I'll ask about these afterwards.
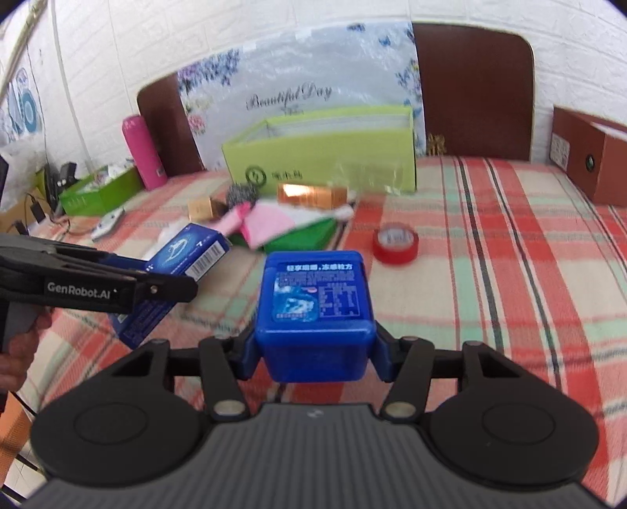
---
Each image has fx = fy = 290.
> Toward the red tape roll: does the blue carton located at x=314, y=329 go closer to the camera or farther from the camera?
Farther.
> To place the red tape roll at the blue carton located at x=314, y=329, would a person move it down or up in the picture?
Down.
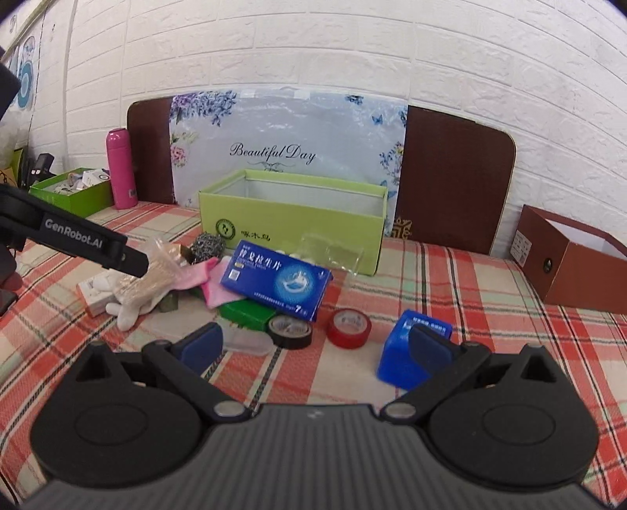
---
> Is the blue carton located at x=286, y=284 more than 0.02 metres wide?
Yes.
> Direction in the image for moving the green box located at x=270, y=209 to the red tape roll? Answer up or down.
Down.
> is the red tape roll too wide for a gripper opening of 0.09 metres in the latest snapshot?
No.
